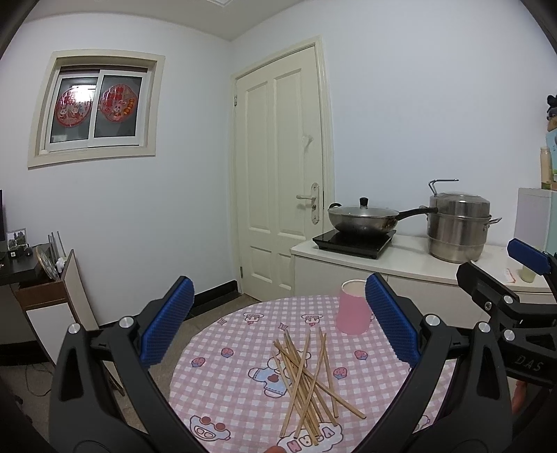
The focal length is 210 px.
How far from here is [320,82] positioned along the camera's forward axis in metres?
1.147

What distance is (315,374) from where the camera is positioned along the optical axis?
305 millimetres

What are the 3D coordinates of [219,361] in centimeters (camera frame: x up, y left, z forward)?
(-28.8, 12.1, 34.1)

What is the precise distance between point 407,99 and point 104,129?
191.6cm

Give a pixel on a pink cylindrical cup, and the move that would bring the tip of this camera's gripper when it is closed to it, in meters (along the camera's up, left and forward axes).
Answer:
(352,307), offset (-0.159, -0.152, 0.277)

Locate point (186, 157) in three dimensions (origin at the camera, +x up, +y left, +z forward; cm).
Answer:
(44.5, 72.4, 151.9)

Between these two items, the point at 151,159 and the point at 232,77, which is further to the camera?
the point at 232,77

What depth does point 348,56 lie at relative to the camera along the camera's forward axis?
1003 millimetres

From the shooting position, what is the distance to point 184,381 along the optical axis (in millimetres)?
274

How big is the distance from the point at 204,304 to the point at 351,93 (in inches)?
76.78

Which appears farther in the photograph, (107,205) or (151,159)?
(151,159)

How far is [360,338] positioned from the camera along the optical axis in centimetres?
39.5

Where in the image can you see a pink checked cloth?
(222, 400)

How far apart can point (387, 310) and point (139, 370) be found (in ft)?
0.340

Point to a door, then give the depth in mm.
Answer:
(279, 167), 1474 mm

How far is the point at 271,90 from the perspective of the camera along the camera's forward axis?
56.04 inches

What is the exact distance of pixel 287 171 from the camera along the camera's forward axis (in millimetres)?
1428

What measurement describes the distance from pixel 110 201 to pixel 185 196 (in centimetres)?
60.1

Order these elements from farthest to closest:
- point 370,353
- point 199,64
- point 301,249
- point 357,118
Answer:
point 199,64
point 357,118
point 301,249
point 370,353

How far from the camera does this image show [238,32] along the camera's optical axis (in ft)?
4.939
